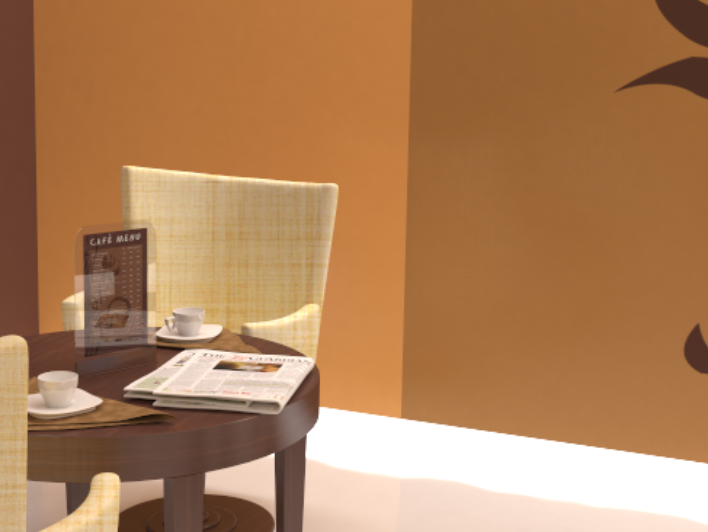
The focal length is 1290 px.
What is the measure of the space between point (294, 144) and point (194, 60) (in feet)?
1.60

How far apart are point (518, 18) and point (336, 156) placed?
803 mm

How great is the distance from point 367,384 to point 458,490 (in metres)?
0.59

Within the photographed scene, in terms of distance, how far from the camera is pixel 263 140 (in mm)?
4562

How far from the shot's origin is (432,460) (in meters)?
4.41

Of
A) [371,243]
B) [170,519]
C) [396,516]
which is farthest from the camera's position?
[371,243]

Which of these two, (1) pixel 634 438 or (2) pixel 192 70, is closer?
(1) pixel 634 438

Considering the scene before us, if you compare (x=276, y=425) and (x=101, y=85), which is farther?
(x=101, y=85)

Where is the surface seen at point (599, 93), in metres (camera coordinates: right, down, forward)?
(0.78, -0.55, 4.03)

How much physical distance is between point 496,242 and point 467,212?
14cm

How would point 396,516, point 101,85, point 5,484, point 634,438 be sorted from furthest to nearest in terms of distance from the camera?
point 101,85 > point 634,438 > point 396,516 > point 5,484

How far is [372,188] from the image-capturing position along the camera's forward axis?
4417 mm

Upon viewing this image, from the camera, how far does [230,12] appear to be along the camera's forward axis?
4530 millimetres

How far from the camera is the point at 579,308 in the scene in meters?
4.18

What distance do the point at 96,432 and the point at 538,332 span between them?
6.66 feet

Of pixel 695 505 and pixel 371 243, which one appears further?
pixel 371 243

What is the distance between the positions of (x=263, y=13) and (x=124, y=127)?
0.71 metres

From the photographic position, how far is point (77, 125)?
16.0 ft

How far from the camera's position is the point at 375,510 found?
156 inches

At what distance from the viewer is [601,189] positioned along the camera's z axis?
408cm

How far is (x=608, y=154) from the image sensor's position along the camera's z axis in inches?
160

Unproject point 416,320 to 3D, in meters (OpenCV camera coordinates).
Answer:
(0.22, 0.19, 4.43)

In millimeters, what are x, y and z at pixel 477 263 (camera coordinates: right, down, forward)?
(415, -7, 4304)
